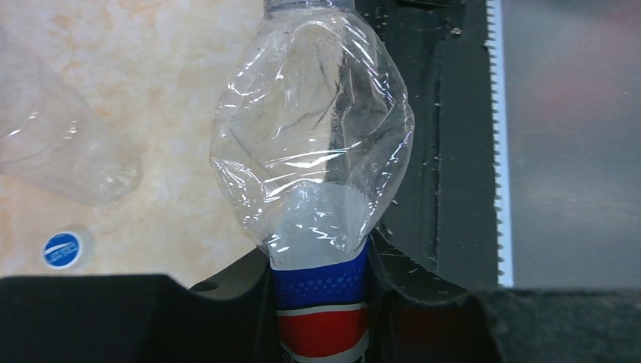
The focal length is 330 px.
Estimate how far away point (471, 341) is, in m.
0.042
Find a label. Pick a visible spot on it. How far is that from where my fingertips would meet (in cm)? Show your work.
Where the fingertips would meet: at (325, 224), depth ≈ 14.9 cm
Label: at (63, 247), depth ≈ 24.3 cm
Ahead = object depth - fingertip depth = 24.3 - 14.9 = 9.4 cm
Right of the fingertips ≈ -19.8 cm
Down from the fingertips ≈ 3.0 cm
Straight-line distance = √(ahead² + right² + down²) = √(9.4² + (-19.8)² + 3.0²) = 22.1 cm
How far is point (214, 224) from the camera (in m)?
0.272
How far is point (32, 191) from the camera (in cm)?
26.8
